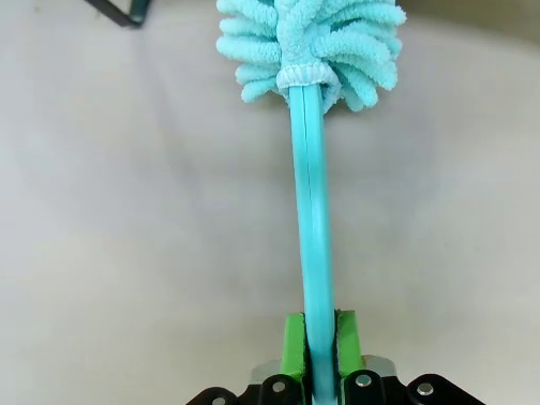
range the spot at pixel (488, 73) to the duster at (312, 228) (mm):
135
depth at the spot at pixel (186, 107) (mm):
194
closer to viewer the duster at (312, 228) vs the spot at pixel (60, 279):
duster at (312, 228)
camera depth of the spot at pixel (0, 155) (mm):
213
closer one (the spot at pixel (488, 73), the spot at pixel (87, 209)):
spot at pixel (488, 73)
the spot at pixel (261, 200) camera range (mm):
190
